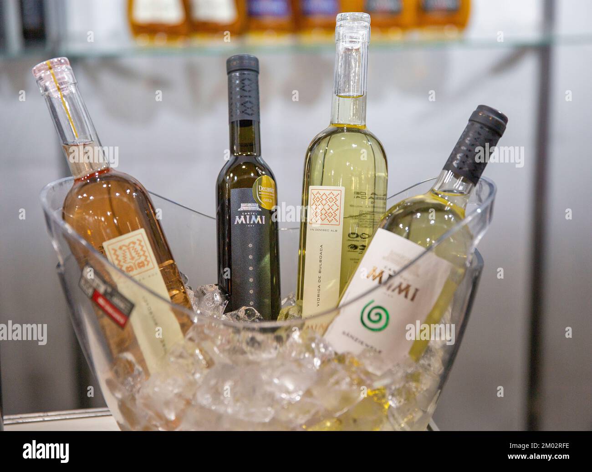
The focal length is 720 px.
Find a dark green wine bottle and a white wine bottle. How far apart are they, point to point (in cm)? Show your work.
Dark green wine bottle: at (246, 201), depth ≈ 73.1 cm
White wine bottle: at (341, 179), depth ≈ 71.7 cm
Gap across the image ≈ 9.7 cm
Depth gap = 73.1 - 71.7 = 1.4 cm
Total distance = √(gap across the image² + depth gap²) = √(9.7² + 1.4²) = 9.8 cm
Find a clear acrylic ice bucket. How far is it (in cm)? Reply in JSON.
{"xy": [257, 351], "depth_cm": 55.3}
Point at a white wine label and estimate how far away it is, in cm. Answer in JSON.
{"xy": [388, 300], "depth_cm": 55.2}
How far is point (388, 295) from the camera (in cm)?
55.0
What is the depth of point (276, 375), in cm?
55.5
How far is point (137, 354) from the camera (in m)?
0.577
